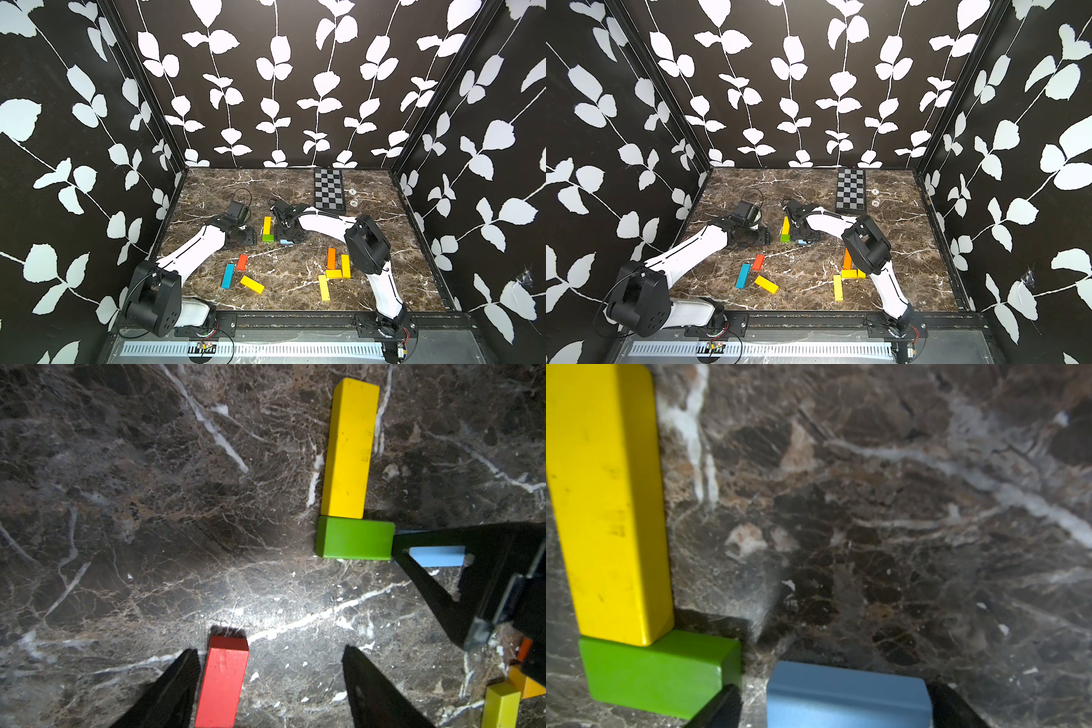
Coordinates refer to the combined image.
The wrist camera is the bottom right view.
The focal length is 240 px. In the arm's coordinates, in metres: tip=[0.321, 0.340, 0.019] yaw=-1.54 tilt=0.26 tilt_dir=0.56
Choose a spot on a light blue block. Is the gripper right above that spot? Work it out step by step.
Light blue block: at (847, 712)
Where the gripper would land: (836, 693)
Error right in the image: about 0.006 m
Error up in the image: about 0.007 m (measured in the arm's xy plane; from this camera angle, the point appears below the landing spot)
Image right, in the arm's axes = (cos(yaw), sin(yaw)) = (cos(-1.54), sin(-1.54)) = (0.031, -1.000)
Image up, in the arm's axes = (-sin(yaw), cos(yaw)) = (1.000, 0.031)
Move = error right * image right + error up * image up = 0.006 * (0.031, -1.000) + 0.007 * (1.000, 0.031) = (0.007, -0.006) m
Target = tip + move = (0.321, 0.340) + (0.007, -0.006) = (0.328, 0.334) m
Length of the move = sqrt(0.007^2 + (-0.006)^2) = 0.009 m
Lined up (within 0.02 m)? 0.009 < 0.02, so yes
